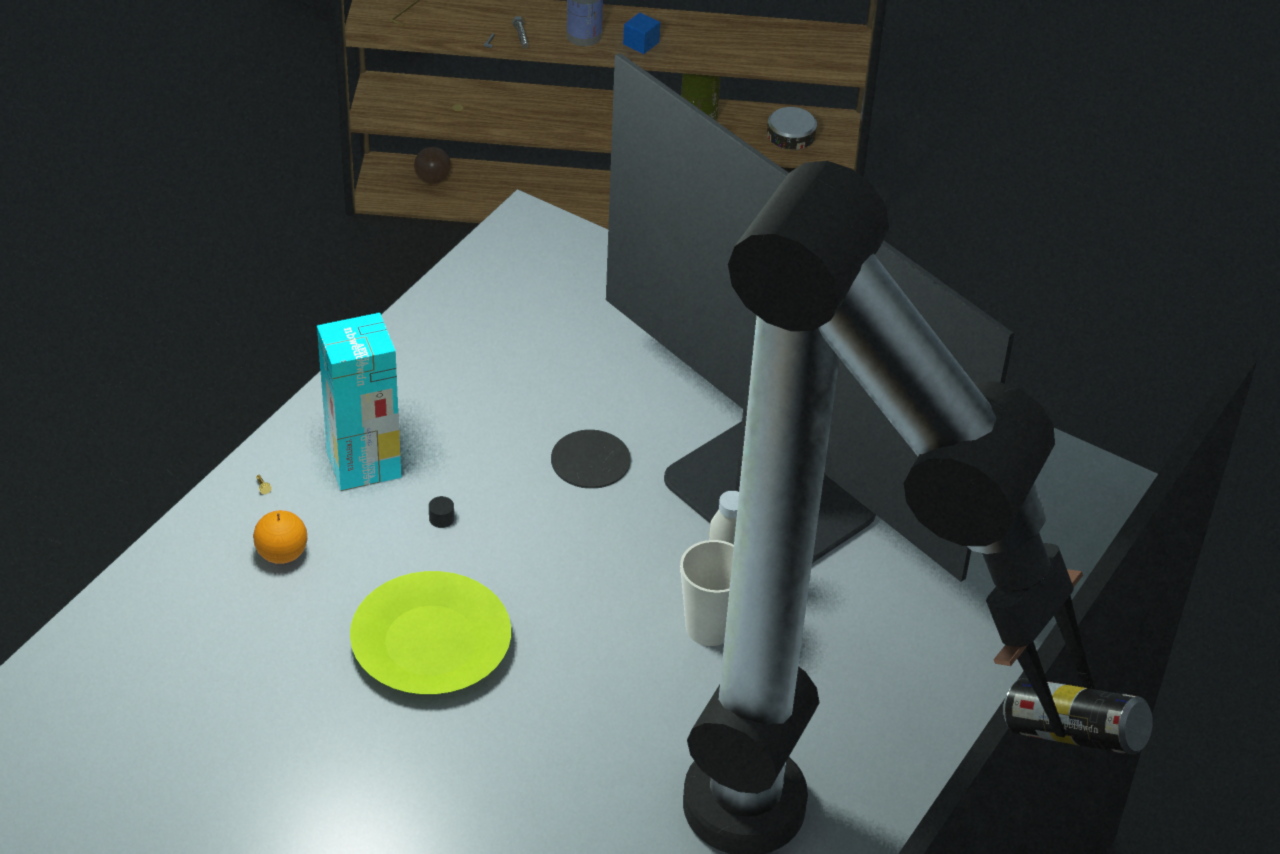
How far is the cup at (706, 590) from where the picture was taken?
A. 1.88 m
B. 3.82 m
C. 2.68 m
C.
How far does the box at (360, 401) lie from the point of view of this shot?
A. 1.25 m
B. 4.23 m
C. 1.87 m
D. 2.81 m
D.
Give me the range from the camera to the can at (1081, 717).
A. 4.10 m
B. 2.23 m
B.
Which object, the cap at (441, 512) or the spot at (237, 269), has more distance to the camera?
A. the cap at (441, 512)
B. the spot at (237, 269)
B.
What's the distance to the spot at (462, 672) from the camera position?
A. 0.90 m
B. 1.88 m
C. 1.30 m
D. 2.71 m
D.
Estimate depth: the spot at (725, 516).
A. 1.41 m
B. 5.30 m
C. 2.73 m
C.
